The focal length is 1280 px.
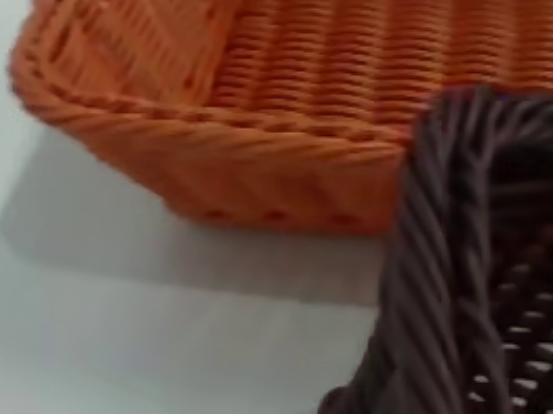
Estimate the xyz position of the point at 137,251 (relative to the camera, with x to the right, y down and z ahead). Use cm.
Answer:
(-5.5, 1.8, 50.3)

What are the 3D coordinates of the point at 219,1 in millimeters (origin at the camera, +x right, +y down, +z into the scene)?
(-25, -92, 573)

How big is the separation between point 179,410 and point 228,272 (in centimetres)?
6.2

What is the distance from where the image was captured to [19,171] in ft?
1.793

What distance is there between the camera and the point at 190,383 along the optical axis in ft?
1.504

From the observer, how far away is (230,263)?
49.2cm

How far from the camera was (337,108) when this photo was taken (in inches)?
20.69

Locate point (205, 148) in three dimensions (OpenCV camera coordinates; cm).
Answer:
(-2.3, -1.9, 41.3)

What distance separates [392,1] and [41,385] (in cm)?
22.7

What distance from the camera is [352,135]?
15.80 inches

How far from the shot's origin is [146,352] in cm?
47.1

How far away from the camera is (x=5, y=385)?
0.472m

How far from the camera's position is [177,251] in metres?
0.500

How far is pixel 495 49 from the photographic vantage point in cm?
53.2
